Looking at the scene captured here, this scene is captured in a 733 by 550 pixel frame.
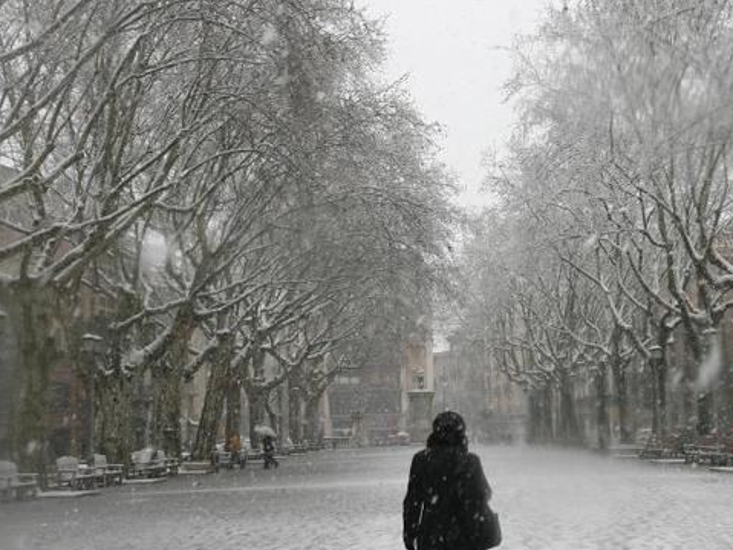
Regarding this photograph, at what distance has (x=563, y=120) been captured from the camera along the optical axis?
3316cm

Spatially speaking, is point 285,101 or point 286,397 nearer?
point 285,101

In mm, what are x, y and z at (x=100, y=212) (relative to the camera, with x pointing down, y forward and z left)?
(-1376, 25703, 5821)

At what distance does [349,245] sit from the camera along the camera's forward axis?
41401 mm

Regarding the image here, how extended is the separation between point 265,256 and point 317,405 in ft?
121

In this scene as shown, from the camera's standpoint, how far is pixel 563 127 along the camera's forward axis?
33217mm

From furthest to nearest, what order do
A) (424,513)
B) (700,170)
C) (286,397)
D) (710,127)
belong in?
(286,397), (700,170), (710,127), (424,513)

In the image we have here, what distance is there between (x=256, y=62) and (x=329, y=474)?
682 inches

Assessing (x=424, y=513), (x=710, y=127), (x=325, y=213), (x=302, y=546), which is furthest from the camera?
(x=325, y=213)

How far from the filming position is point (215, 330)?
44362 mm

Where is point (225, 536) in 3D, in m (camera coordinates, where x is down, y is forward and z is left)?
(3.59, 15.93, 1.92)

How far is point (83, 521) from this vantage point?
19.6 m

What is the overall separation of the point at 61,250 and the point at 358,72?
32.6 meters

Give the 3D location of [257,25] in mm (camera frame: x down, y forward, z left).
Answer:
(-4914, 22864, 2128)

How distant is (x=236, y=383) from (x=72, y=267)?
76.1ft

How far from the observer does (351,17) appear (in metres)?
22.7

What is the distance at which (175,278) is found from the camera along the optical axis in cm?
3626

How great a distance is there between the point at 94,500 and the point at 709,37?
53.8 ft

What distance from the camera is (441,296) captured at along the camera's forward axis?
49.5 m

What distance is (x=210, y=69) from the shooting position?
1001 inches

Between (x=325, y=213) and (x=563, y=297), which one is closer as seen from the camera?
(x=325, y=213)

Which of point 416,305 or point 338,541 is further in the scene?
point 416,305

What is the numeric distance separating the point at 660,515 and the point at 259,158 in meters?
17.4
